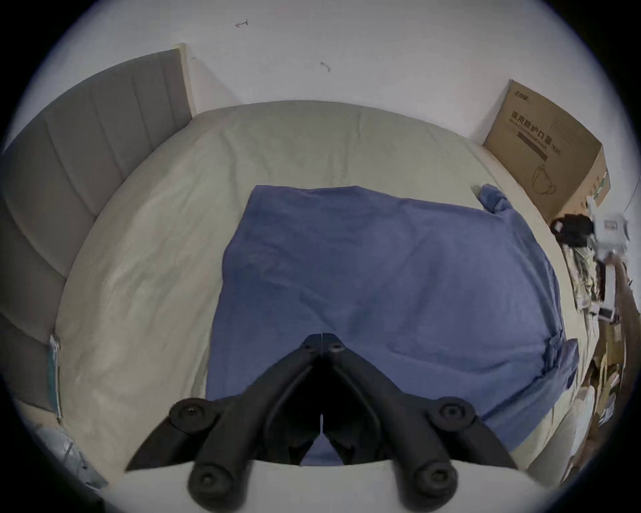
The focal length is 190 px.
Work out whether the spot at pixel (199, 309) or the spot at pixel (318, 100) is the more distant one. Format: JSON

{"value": "spot at pixel (318, 100)"}

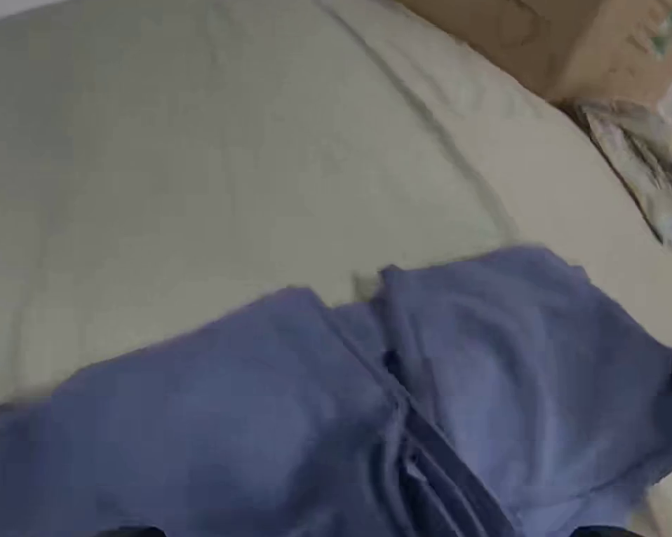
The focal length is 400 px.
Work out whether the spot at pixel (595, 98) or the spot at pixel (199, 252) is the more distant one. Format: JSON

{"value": "spot at pixel (595, 98)"}

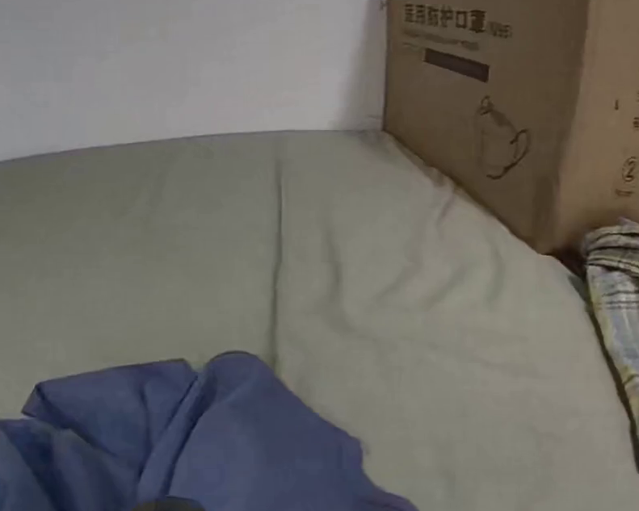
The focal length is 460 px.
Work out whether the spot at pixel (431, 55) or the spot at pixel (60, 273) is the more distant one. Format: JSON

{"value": "spot at pixel (431, 55)"}

